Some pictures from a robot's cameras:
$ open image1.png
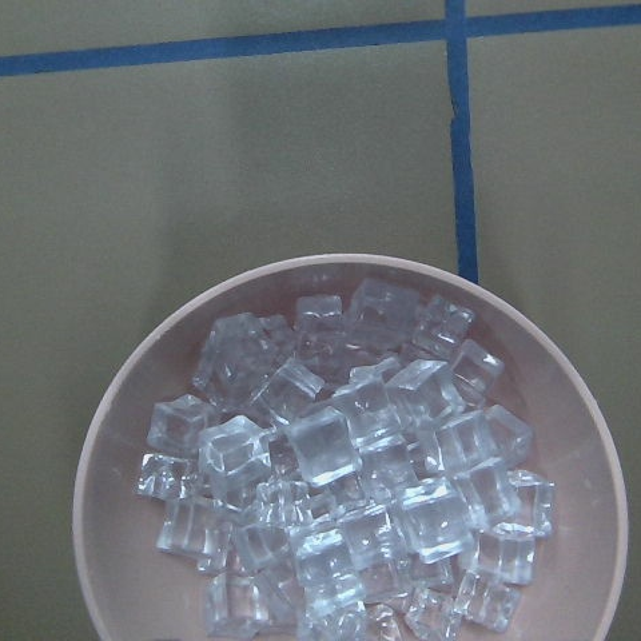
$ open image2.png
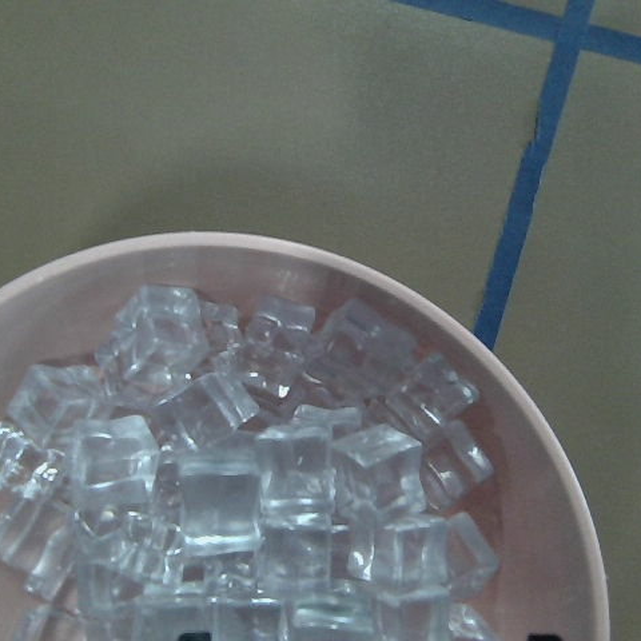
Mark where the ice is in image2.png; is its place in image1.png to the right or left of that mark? Left
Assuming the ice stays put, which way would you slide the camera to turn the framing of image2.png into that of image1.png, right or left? Right
